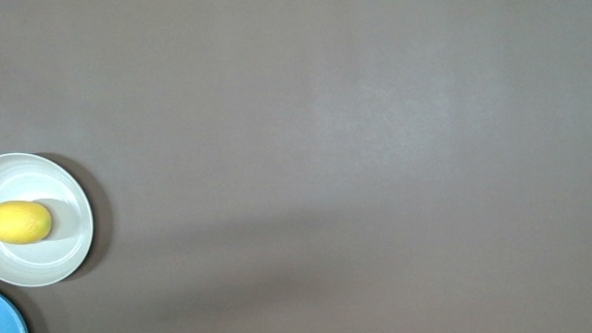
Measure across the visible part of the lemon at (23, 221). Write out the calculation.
Physical span ≈ 6.0 cm
Edges: (23, 201), (23, 244)
Apparent span = 244 - 201 = 43 px
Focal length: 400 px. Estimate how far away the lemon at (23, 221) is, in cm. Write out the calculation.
Distance from the camera = focal length * physical span / apparent span = 400 * 6.0 / 43 = 55.8 cm
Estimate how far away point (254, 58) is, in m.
0.567
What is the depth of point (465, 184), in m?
0.583
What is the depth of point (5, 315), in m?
0.594
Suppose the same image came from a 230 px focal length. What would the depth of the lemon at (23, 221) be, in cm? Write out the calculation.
Distance from the camera = focal length * physical span / apparent span = 230 * 6.0 / 43 = 32.1 cm
